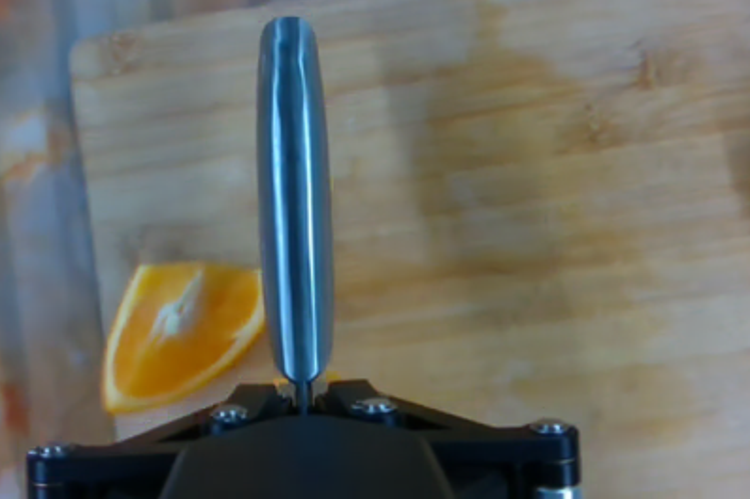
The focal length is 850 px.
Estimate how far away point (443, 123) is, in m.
0.327
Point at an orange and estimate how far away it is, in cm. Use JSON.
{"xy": [193, 317], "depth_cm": 28.8}
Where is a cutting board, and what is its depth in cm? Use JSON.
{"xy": [615, 273], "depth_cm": 31.7}
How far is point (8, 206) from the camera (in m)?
0.345
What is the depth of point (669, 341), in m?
0.312
